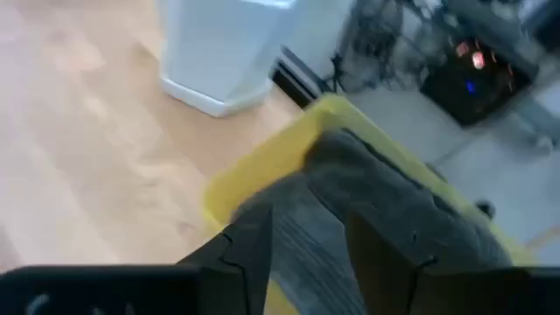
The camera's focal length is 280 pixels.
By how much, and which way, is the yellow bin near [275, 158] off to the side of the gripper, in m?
0.017 m left or so.

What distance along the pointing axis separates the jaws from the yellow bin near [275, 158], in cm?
About 15.0 cm along the axis.

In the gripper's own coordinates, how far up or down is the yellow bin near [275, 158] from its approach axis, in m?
It's 0.036 m down.

